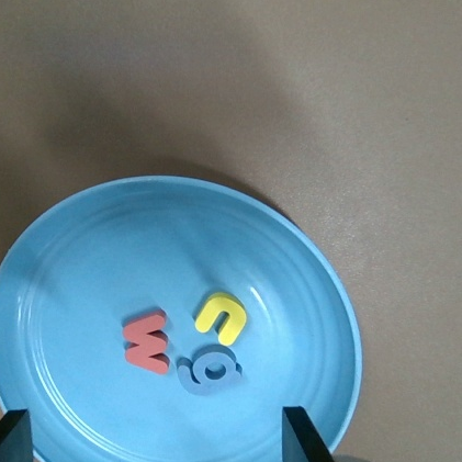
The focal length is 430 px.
Where the sky blue plate at <128, 248> is the reference, is the yellow arch-shaped letter right or left of it in the photo? Answer: right
To move away from the yellow arch-shaped letter, should the gripper go up or down in the image? Answer: down
